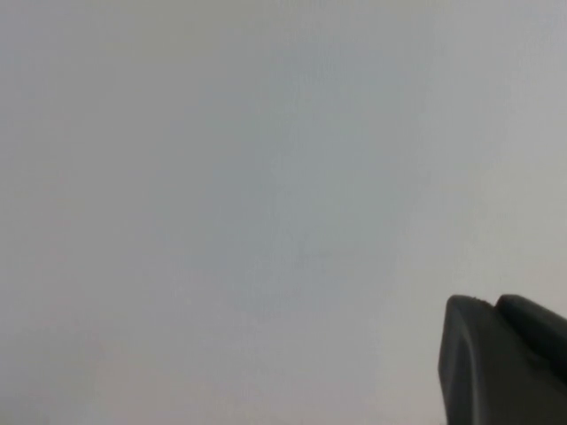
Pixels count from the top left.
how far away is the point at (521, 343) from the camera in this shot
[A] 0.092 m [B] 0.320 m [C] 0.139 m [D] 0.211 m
[A] 0.092 m
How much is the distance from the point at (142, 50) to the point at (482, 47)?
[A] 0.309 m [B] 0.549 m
[A] 0.309 m
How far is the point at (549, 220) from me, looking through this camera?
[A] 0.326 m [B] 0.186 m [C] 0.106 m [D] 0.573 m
[D] 0.573 m
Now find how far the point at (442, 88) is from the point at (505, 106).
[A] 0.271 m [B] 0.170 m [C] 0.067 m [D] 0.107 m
[C] 0.067 m
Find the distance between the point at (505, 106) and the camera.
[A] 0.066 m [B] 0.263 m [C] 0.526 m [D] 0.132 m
[C] 0.526 m
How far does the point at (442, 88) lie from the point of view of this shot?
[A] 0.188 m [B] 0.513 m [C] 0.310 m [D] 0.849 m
[B] 0.513 m
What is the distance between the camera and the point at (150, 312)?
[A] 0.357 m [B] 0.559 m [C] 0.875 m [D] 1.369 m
[B] 0.559 m
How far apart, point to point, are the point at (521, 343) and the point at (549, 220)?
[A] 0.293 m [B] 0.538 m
[B] 0.538 m
